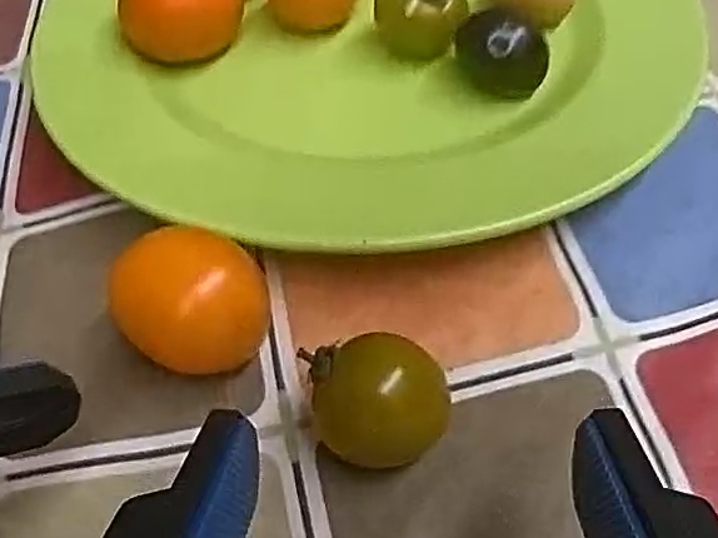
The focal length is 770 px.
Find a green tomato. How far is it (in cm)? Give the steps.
Pixel: (382, 402)
Opposite edges: (308, 413), (449, 390)
Apparent size = sqrt((449 - 308)^2 + (413 - 390)^2) = 143 px
Physical size: about 2.8 cm
Depth = focal length * physical size / apparent size = 770 * 2.8 / 143 = 15.1 cm
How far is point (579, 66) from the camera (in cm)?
23.4
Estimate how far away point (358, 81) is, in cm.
23.5
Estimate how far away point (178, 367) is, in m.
0.160
